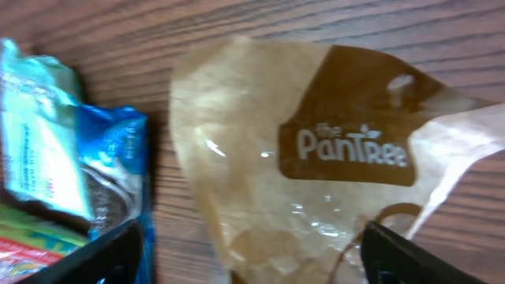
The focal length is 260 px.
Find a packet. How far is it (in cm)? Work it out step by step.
Position in the image: (328, 141)
Edge pixels: (179, 160), (474, 160)
Apparent size = 474 - 179 = 295 px
Actual size ~ 18.1 cm
Depth = focal length * actual size / apparent size = 260 * 18.1 / 295 = 16.0 cm
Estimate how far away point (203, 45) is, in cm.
16.9
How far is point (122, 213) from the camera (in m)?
0.16
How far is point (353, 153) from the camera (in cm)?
15.7
